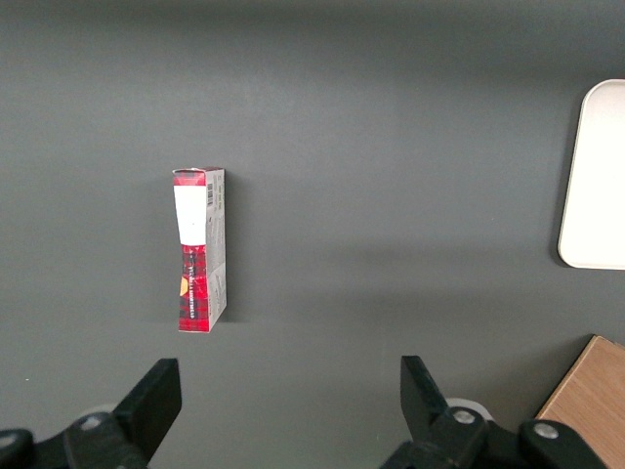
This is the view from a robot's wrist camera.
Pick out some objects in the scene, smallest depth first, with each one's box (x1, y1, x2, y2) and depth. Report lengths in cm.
- red and white box: [174, 167, 227, 332]; 43.2 cm
- brown wooden block: [537, 336, 625, 469]; 53.8 cm
- white tray: [559, 80, 625, 270]; 54.3 cm

